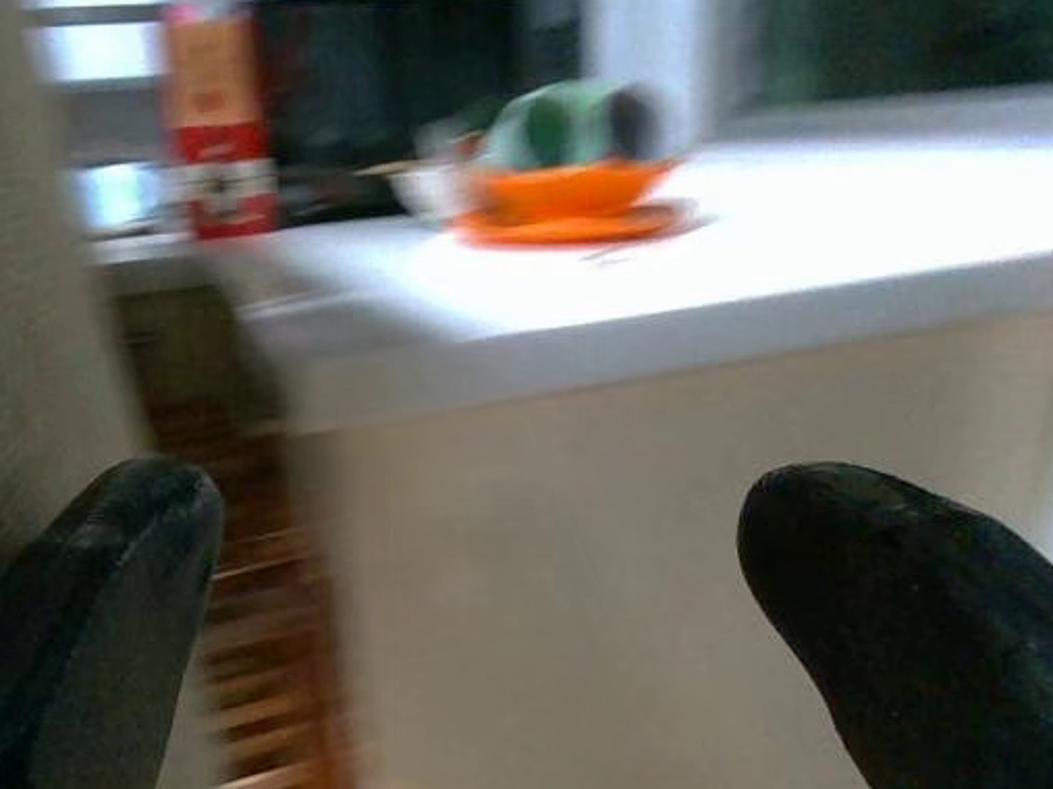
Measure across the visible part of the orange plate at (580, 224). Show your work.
Physical size ≈ 19.6 cm
Opposite edges: (460, 231), (682, 219)
Apparent size = √((682 − 460)² + (231 − 219)²) = 222 px
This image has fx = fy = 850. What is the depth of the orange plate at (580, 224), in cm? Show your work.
Distance from the camera = focal length × physical size ÷ apparent size = 850 × 19.6 ÷ 222 = 75.0 cm
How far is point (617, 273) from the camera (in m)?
0.554
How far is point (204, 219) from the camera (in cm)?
103.0
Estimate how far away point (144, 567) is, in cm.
7.7
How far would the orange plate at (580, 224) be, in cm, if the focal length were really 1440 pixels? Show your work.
Distance from the camera = focal length × physical size ÷ apparent size = 1440 × 19.6 ÷ 222 = 127.1 cm
